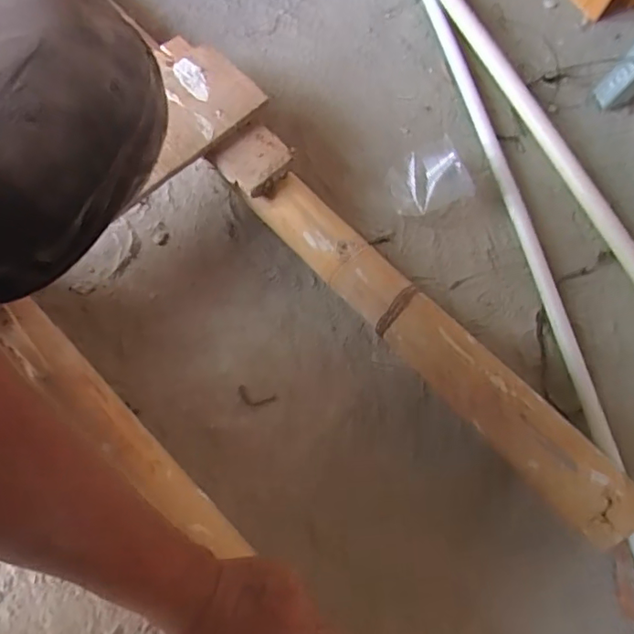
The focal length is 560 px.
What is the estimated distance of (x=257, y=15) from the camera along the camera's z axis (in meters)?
0.708

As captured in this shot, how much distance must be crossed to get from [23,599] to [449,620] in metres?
0.385

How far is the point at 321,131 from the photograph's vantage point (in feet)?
2.258

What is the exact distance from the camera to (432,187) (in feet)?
1.960

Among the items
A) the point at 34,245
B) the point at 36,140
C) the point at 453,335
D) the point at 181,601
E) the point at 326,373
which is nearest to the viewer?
the point at 36,140

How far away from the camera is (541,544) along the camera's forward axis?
502mm

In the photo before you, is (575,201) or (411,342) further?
(575,201)

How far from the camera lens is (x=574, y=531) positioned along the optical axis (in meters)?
0.459

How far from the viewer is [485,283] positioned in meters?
0.593

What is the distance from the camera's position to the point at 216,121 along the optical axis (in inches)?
21.88

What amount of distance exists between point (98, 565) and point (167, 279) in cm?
34.5

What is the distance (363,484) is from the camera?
1.737 ft

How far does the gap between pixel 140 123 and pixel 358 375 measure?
1.175ft

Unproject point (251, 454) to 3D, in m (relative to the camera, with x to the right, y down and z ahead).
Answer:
(-0.063, 0.133, 0.546)

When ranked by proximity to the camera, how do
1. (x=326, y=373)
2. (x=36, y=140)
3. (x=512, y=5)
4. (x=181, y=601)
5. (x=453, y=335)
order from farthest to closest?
1. (x=512, y=5)
2. (x=326, y=373)
3. (x=453, y=335)
4. (x=181, y=601)
5. (x=36, y=140)

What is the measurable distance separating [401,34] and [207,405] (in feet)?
1.620

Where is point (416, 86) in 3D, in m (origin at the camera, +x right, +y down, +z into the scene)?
(0.117, -0.271, 0.662)

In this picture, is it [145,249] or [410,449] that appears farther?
[145,249]

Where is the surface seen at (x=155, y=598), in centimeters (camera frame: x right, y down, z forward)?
(-10.4, 18.1, 36.2)

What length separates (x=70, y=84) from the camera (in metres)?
0.246

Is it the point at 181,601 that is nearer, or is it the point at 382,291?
the point at 181,601

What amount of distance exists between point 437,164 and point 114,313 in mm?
378

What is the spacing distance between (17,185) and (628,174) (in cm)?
60.9
